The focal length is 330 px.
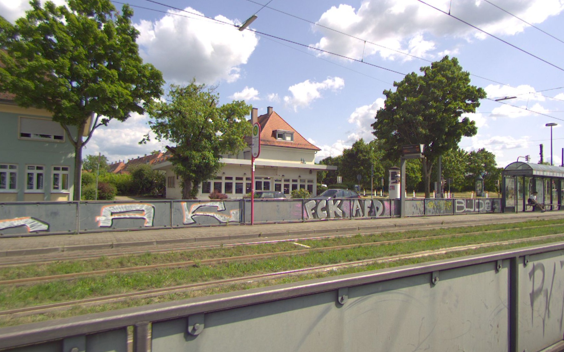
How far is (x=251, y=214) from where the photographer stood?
12.1 m

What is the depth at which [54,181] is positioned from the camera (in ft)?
70.5

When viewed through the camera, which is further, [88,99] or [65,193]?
[65,193]

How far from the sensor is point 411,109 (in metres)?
31.1

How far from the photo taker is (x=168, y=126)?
23.0 meters

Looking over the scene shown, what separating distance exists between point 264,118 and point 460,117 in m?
22.9

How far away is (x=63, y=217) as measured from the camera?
346 inches

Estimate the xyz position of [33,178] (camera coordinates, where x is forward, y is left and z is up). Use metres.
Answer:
(20.91, 16.04, -0.16)

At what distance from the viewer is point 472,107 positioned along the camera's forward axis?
33261 millimetres

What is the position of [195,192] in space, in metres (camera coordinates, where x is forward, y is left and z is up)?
(24.51, 6.42, -1.20)

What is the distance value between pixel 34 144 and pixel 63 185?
2.97m

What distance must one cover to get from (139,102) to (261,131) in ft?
76.9

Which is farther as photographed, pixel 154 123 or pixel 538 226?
pixel 154 123

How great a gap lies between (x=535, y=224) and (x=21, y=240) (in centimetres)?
1750

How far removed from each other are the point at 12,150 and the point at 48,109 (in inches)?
219

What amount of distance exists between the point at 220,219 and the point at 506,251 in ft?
26.3

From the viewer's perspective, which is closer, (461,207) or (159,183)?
(461,207)

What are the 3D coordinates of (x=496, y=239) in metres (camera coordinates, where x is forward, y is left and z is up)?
(9.80, -6.10, -1.75)

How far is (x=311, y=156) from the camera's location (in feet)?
150

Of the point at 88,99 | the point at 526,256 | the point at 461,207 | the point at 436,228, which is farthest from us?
the point at 461,207

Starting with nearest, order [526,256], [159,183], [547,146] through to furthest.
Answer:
[526,256], [159,183], [547,146]

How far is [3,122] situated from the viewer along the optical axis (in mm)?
19992

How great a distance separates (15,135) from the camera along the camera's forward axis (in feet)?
66.8
